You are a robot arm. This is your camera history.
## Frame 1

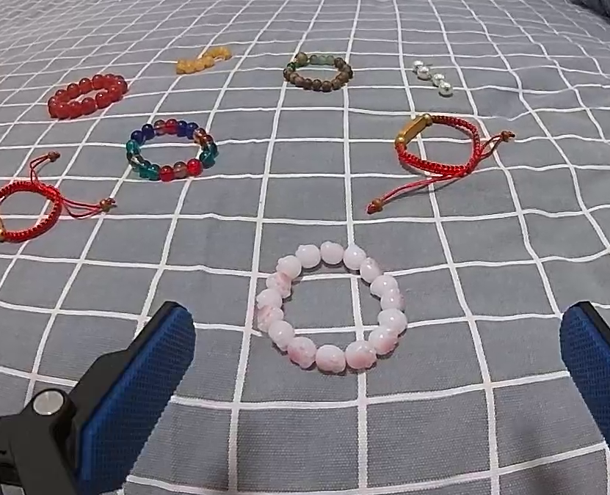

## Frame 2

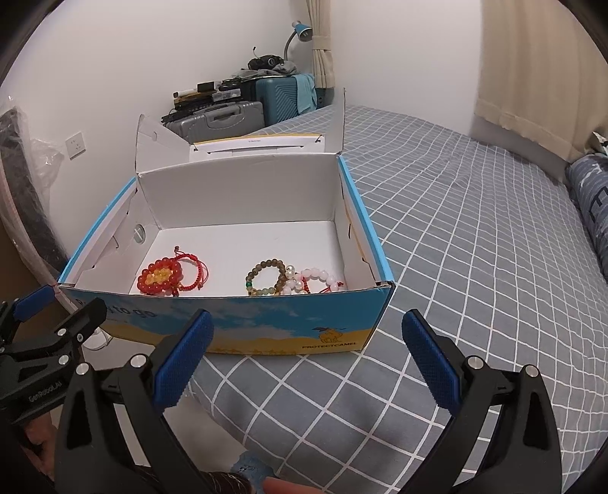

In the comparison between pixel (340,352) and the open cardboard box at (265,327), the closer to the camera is the open cardboard box at (265,327).
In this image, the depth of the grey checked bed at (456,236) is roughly 38.1cm.
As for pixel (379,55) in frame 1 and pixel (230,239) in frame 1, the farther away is pixel (379,55) in frame 1.
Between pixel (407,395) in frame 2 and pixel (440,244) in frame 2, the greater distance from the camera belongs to pixel (440,244) in frame 2.
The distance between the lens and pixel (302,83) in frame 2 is 104.4cm.
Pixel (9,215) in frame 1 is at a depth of 26.2cm.
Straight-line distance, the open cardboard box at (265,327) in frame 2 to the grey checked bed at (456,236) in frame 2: 38.1cm.
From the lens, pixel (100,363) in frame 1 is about 8.9cm away.
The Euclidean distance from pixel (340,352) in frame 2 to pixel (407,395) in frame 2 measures 8.6cm.
